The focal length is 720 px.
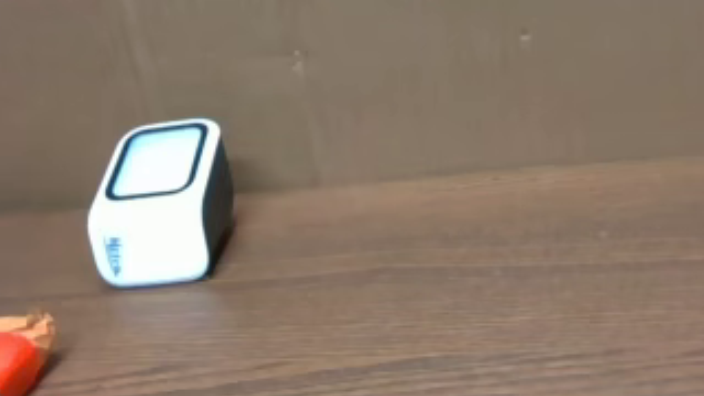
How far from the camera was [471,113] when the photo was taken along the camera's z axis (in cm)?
61.6

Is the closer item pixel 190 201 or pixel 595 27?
pixel 190 201

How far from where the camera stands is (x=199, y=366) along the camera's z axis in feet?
1.442

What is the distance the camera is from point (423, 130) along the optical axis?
63.2 centimetres

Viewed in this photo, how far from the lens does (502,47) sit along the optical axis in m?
0.587

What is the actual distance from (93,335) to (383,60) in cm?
31.7

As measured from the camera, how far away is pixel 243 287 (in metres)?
0.518

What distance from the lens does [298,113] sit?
0.647 m

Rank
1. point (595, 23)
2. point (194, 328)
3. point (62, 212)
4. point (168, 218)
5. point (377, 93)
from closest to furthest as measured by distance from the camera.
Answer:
point (194, 328) < point (168, 218) < point (595, 23) < point (377, 93) < point (62, 212)

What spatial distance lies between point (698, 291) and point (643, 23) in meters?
0.239

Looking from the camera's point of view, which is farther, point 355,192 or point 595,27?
point 355,192

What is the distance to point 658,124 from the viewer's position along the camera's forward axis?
0.589 meters

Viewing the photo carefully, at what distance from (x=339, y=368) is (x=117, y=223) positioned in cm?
21.7

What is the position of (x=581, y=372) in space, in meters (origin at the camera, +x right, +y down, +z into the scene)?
(0.122, 0.093, 0.374)

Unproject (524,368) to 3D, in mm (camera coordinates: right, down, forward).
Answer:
(94, 92, 384)

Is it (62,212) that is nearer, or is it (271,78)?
(271,78)

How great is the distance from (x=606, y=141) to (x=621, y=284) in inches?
7.89

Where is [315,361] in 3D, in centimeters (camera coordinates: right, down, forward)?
(-2.1, 9.7, 42.4)

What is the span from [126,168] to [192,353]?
18.3 cm

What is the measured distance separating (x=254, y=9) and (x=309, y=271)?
0.239 m

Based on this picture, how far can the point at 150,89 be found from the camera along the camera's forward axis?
665 millimetres

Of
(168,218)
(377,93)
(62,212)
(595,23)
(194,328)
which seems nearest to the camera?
(194,328)

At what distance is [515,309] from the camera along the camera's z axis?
436 mm
